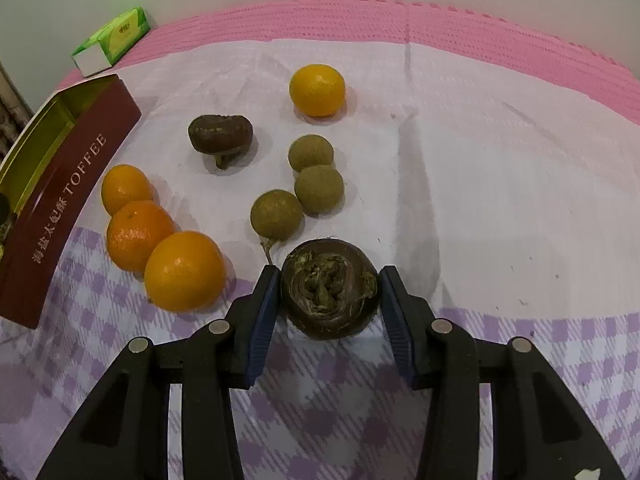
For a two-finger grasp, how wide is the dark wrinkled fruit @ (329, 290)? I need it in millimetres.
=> 38 mm
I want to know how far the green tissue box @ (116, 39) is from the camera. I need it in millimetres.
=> 311 mm
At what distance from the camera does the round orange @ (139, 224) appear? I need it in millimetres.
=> 117 mm
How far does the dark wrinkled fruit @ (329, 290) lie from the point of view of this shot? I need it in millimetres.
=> 103 mm
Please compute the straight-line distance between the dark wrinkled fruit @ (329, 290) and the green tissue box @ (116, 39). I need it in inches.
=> 20.3 in
